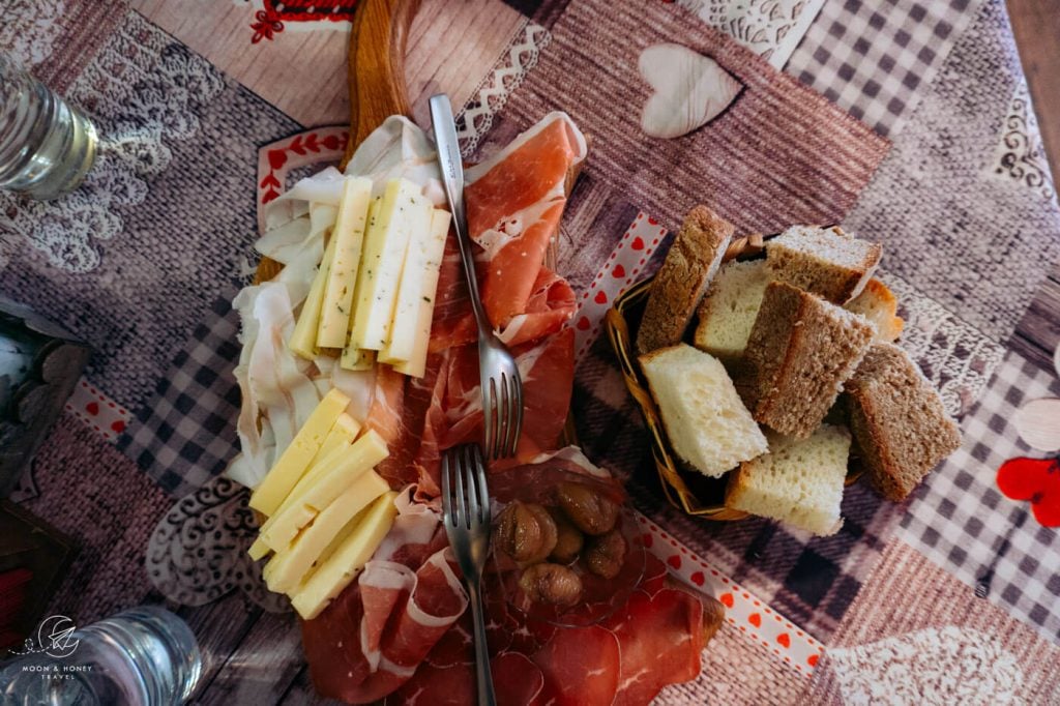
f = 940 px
Camera-to-second silver fork at (488, 342) range?
Answer:
roughly 0.504 m
Guess how far point (12, 147) is from the lens.
Answer:
roughly 0.513 m
0.23 m — is the cured ham slice at (521, 210) closer than that to the camera?
Answer:
no
For this image, determine the depth of the wicker bread basket at (664, 453).
Answer:
roughly 0.484 m
What's the depth of the prosciutto slice at (387, 612) in this frame?
Answer:
roughly 0.491 m
What's the z-distance of the yellow cheese stick at (382, 266) from the camera?
Answer:
roughly 0.471 m
Compute the norm of the vector from the cured ham slice at (521, 210) to the prosciutto slice at (387, 612).
Answer:
roughly 0.222 m
